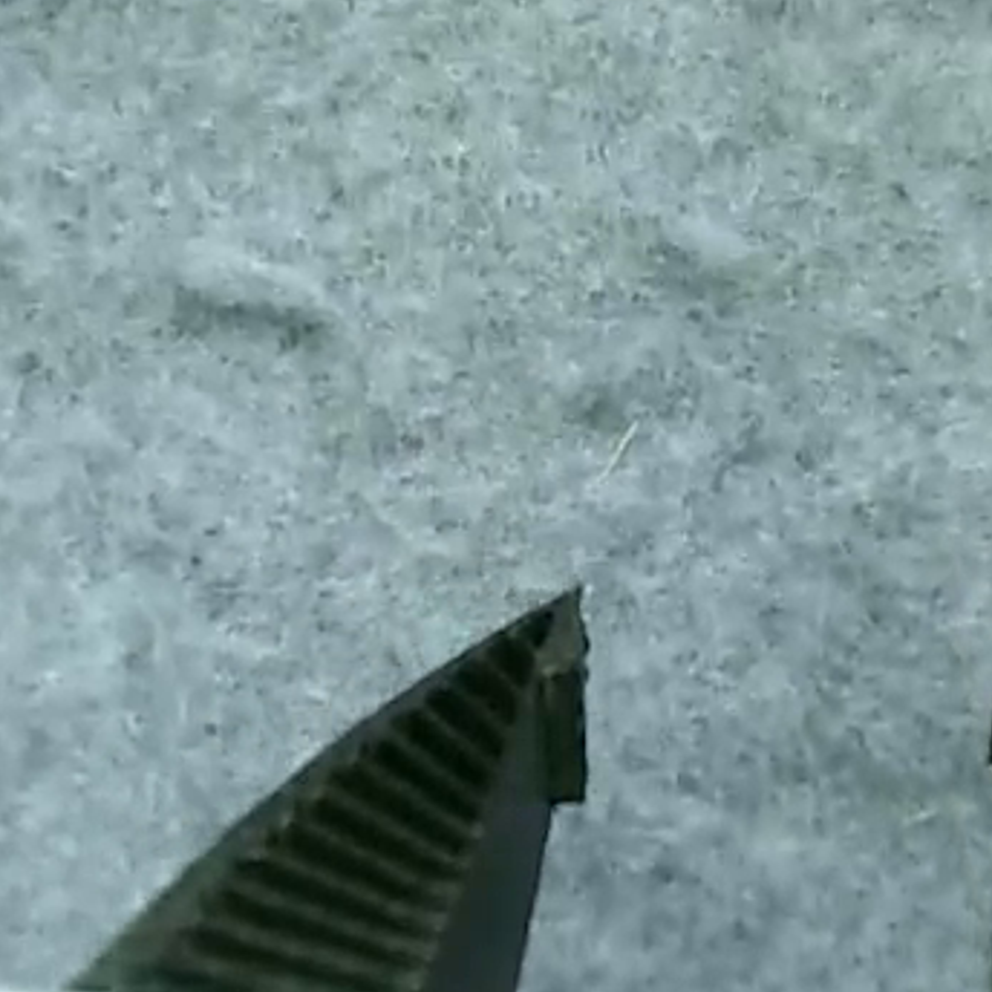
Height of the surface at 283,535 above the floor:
0.0 cm.
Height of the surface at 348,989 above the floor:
5.5 cm.
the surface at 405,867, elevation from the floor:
4.4 cm.
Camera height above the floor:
13.6 cm.
